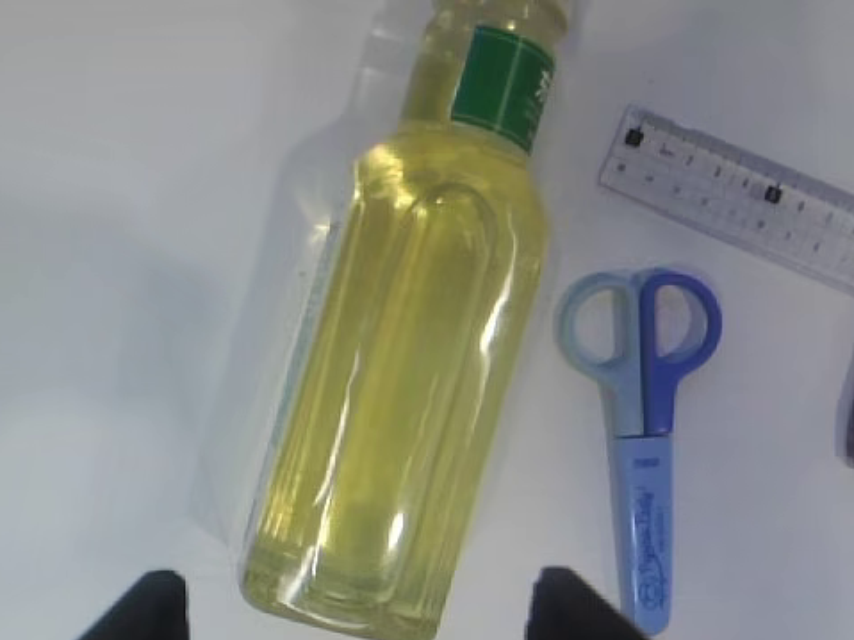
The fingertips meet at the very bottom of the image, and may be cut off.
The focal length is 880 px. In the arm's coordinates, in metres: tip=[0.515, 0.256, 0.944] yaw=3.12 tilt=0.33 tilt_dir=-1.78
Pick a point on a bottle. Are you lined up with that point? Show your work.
Bottle: pixel (362, 516)
Spot straight below the gripper: (322, 498)
Offset right in the picture ≈ 0.011 m
Offset up in the picture ≈ -0.006 m
Picture right, in the arm's axes = (cos(yaw), sin(yaw)) = (cos(3.12), sin(3.12)) = (-1.000, 0.022)
Picture up, in the arm's axes = (-sin(yaw), cos(yaw)) = (-0.022, -1.000)
Move = offset right * picture right + offset up * picture up = 0.011 * (-1.000, 0.022) + (-0.006) * (-0.022, -1.000) = (-0.011, 0.006) m
Target = tip + move = (0.515, 0.256) + (-0.011, 0.006) = (0.504, 0.262) m
Distance to move = sqrt((-0.011)^2 + 0.006^2) = 0.013 m
Lined up (within 0.02 m)? 0.013 < 0.02, so yes
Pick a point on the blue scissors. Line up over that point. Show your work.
Blue scissors: pixel (639, 378)
Spot straight below the gripper: (322, 498)
Offset right in the picture ≈ 0.108 m
Offset up in the picture ≈ 0.032 m
Picture right, in the arm's axes = (cos(yaw), sin(yaw)) = (cos(3.12), sin(3.12)) = (-1.000, 0.022)
Picture up, in the arm's axes = (-sin(yaw), cos(yaw)) = (-0.022, -1.000)
Move = offset right * picture right + offset up * picture up = 0.108 * (-1.000, 0.022) + 0.032 * (-0.022, -1.000) = (-0.109, -0.030) m
Target = tip + move = (0.515, 0.256) + (-0.109, -0.030) = (0.406, 0.226) m
Distance to move = sqrt((-0.109)^2 + (-0.030)^2) = 0.113 m
Already lined up (within 0.02 m)? 0.113 >= 0.02, so no
